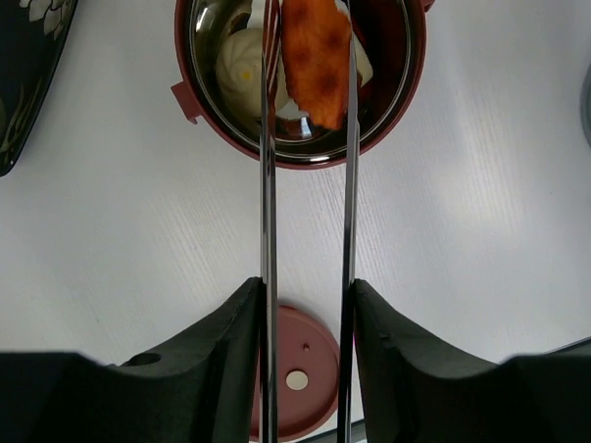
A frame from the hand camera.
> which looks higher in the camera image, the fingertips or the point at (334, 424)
the fingertips
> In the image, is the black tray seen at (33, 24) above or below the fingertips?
above
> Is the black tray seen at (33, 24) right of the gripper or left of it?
left
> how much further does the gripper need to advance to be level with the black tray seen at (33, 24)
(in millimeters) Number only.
208
